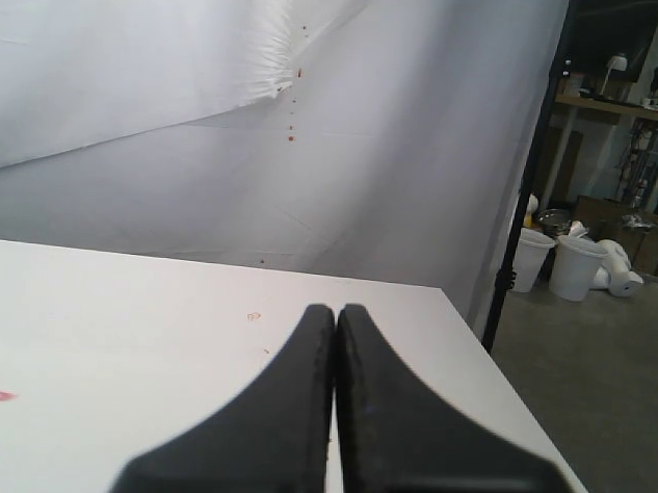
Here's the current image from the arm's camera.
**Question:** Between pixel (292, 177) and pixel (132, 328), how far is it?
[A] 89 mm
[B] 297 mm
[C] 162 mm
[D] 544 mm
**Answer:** D

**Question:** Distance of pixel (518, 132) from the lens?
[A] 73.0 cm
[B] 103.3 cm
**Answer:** B

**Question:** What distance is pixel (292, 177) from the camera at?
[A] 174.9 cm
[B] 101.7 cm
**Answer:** B

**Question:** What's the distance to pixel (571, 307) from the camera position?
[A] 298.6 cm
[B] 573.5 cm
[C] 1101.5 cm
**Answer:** A

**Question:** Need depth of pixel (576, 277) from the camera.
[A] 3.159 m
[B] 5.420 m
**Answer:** A

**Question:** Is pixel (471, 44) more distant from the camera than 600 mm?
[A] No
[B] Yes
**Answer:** B

